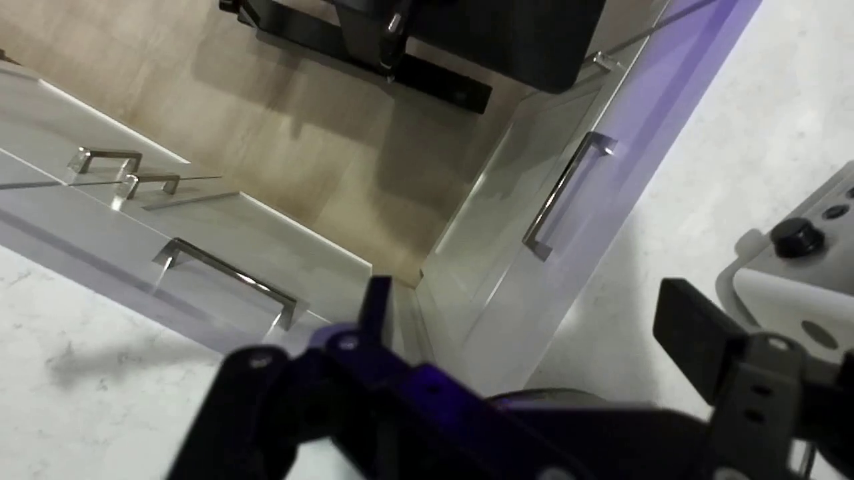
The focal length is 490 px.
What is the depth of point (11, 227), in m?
0.36
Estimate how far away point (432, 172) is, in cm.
128.4
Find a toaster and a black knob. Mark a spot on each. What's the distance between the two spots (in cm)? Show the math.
Toaster: pixel (787, 297), depth ≈ 31.3 cm
Black knob: pixel (797, 238), depth ≈ 32.3 cm
Difference across the image ≈ 4.1 cm
Depth difference = 32.3 − 31.3 = 1.0 cm
Straight-line distance = √(difference across the image² + depth difference²) = √(4.1² + 1.0²) = 4.2 cm
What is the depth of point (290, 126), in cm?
124.3
